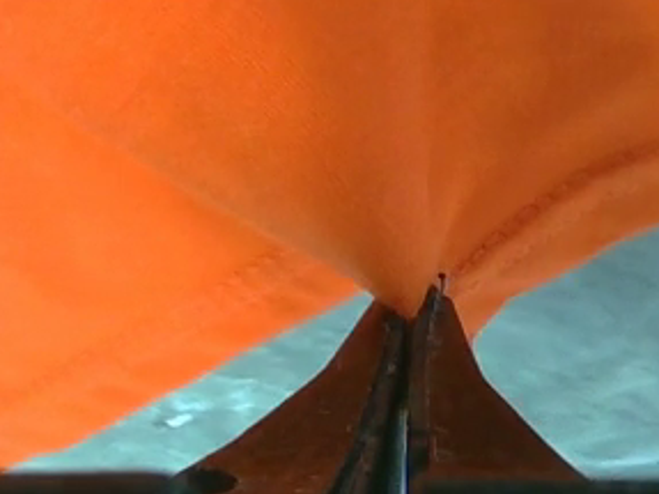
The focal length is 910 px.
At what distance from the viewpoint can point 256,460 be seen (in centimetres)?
8.2

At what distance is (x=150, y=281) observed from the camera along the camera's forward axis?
17.3 cm

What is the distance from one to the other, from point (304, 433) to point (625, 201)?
0.091 m

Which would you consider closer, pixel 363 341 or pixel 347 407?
pixel 347 407

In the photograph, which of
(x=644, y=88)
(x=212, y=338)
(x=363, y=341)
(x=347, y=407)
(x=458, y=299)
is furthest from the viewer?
(x=212, y=338)

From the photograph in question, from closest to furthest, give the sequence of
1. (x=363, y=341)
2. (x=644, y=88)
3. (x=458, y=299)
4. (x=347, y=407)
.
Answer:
1. (x=347, y=407)
2. (x=363, y=341)
3. (x=644, y=88)
4. (x=458, y=299)

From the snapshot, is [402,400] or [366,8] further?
[366,8]

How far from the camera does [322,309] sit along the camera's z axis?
185 mm

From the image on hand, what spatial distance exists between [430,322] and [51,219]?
0.071m

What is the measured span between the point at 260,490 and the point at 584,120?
9.4cm

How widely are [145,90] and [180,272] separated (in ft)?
0.154

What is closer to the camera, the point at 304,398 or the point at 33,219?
the point at 304,398

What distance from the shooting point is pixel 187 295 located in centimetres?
17.7

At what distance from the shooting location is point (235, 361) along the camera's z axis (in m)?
0.200

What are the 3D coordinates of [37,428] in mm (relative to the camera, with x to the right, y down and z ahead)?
(-61, 39, 204)

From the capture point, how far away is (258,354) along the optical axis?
0.199 m

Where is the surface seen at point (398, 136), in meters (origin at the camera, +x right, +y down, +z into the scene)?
(0.010, -0.017, 0.135)

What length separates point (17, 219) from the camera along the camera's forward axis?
0.159 m

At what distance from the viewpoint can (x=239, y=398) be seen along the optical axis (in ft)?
0.696

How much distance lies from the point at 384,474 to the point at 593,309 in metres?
0.132

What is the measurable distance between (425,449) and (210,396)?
13.2 centimetres

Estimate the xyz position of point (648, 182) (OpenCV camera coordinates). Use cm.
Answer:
(5.6, -1.1, 15.3)

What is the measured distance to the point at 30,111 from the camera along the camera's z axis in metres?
0.143
